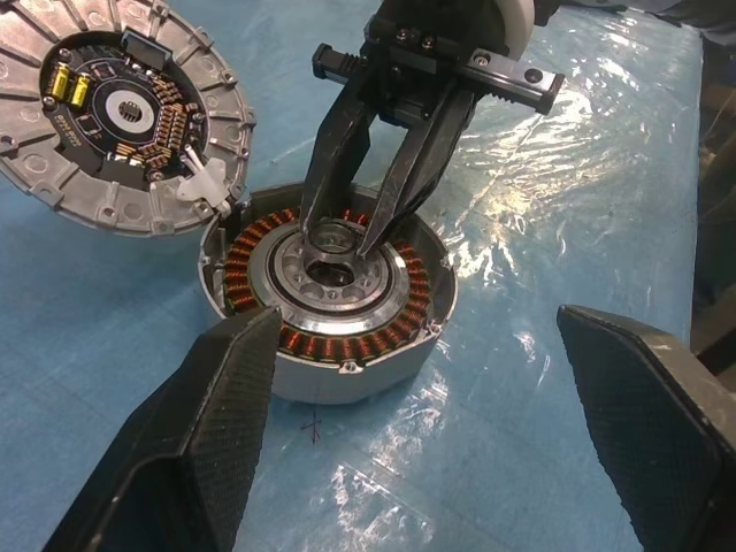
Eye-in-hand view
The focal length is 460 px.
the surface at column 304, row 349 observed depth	0.14 meters
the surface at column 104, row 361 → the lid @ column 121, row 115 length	0.09 meters
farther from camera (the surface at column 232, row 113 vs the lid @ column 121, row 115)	the surface at column 232, row 113
